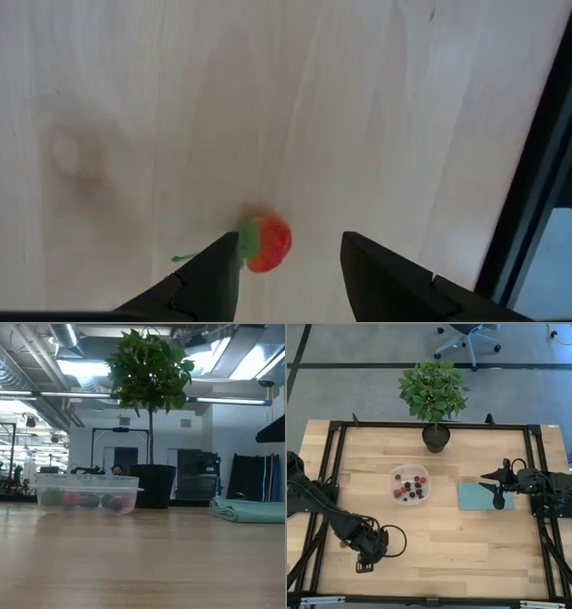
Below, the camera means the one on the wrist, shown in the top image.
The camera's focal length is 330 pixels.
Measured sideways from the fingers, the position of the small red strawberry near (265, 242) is 0.4 centimetres to the left.
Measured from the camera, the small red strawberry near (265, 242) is 13.8 centimetres away.
